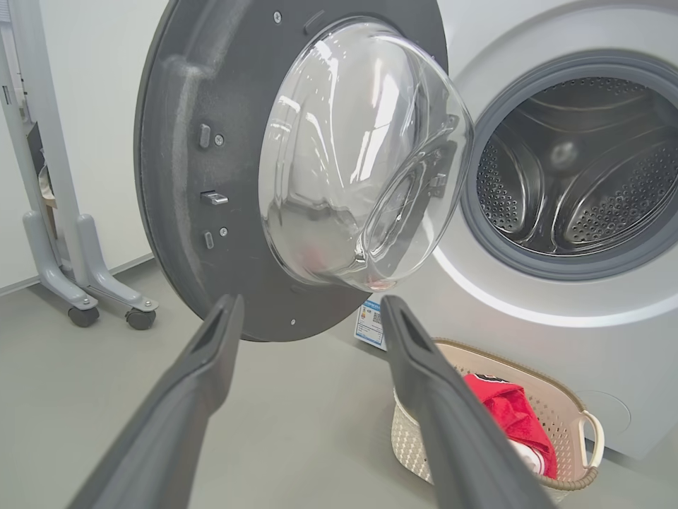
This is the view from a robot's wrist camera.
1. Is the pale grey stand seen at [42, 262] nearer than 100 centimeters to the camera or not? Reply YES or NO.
YES.
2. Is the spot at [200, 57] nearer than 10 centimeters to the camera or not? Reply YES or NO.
NO.
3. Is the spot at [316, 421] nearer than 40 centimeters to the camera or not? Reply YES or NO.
NO.
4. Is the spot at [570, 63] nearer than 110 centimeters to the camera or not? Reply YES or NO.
YES.
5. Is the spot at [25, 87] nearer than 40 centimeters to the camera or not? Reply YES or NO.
NO.
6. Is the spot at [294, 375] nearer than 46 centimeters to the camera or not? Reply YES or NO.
NO.
